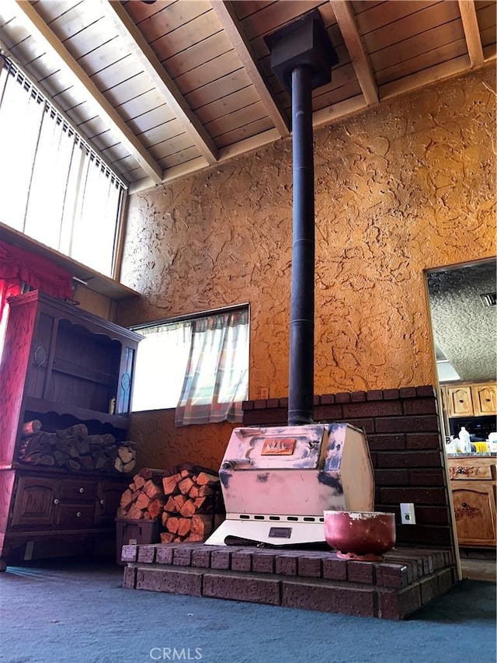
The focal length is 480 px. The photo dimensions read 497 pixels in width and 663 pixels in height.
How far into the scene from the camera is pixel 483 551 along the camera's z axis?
365 cm

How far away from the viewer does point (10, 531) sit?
102 inches

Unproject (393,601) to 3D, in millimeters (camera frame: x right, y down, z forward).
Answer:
(483, 899, 1585)

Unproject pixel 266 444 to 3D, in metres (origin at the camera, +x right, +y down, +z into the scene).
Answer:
(0.09, 0.56, 2.35)

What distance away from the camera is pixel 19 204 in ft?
11.6

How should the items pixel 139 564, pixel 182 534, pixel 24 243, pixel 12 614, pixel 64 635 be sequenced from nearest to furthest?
pixel 64 635 < pixel 12 614 < pixel 139 564 < pixel 182 534 < pixel 24 243

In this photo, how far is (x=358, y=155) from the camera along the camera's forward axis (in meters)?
3.59

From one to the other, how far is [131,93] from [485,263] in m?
3.06

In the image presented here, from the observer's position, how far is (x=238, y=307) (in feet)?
12.3

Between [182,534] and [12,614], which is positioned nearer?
[12,614]

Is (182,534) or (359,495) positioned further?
(182,534)

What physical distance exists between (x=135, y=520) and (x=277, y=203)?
2.56 metres

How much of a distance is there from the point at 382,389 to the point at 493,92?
7.10 ft

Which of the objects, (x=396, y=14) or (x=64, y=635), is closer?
(x=64, y=635)

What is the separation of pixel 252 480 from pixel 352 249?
6.06ft

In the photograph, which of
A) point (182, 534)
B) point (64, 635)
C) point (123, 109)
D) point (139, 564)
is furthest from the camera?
point (123, 109)

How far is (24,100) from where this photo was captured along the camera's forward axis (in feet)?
12.2

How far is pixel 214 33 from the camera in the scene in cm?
348

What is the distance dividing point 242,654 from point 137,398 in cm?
298

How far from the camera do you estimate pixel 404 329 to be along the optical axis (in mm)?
3008

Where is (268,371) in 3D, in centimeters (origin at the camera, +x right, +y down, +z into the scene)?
(14, 28, 341)

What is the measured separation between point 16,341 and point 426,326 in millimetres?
2647

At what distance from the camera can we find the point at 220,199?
4.14 metres
